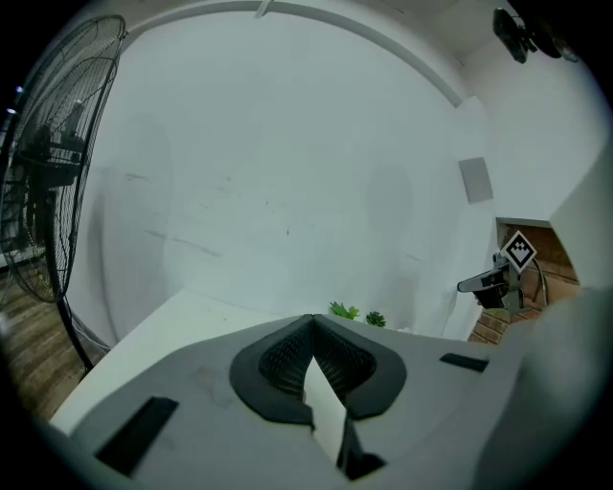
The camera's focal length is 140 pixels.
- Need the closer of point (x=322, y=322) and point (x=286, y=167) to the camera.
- point (x=322, y=322)
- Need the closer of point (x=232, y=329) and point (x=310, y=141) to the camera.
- point (x=232, y=329)
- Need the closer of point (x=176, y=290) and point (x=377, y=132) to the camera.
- point (x=176, y=290)
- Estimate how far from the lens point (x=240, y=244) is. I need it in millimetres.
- 361mm
